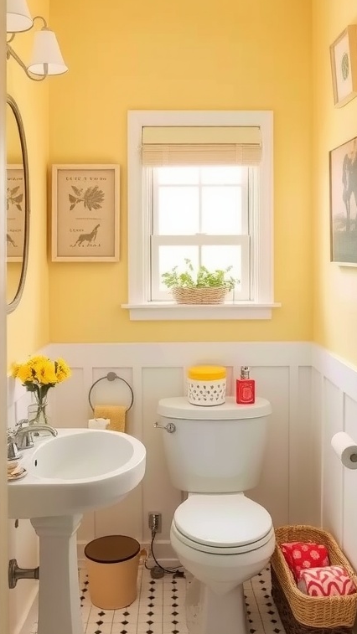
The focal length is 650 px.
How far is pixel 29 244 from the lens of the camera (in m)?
2.60

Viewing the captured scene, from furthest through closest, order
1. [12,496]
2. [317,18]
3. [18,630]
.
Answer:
1. [317,18]
2. [18,630]
3. [12,496]

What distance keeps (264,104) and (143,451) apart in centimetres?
167

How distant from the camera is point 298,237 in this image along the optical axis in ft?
9.78

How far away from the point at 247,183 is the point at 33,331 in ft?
3.87

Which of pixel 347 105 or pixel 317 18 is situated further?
pixel 317 18

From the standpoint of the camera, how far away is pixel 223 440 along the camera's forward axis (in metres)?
2.74

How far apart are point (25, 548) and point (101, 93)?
1938mm

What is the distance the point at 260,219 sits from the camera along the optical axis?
9.73ft

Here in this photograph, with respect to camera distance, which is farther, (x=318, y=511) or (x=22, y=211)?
(x=318, y=511)

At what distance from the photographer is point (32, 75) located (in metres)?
2.58

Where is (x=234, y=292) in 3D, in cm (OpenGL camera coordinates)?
(26, 11, -303)

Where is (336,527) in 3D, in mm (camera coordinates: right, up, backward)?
(631, -840, -2600)

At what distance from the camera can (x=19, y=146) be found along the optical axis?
7.88ft

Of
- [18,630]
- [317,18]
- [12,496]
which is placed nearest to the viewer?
[12,496]

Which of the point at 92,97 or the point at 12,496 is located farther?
the point at 92,97

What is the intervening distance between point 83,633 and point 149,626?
434mm

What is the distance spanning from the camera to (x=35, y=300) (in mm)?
2708

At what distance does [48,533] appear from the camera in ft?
6.89

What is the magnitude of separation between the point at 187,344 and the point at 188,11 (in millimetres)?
1486

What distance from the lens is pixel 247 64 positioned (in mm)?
2912

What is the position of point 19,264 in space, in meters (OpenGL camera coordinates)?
(-0.58, 0.19, -2.43)

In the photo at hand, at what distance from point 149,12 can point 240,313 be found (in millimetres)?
1398
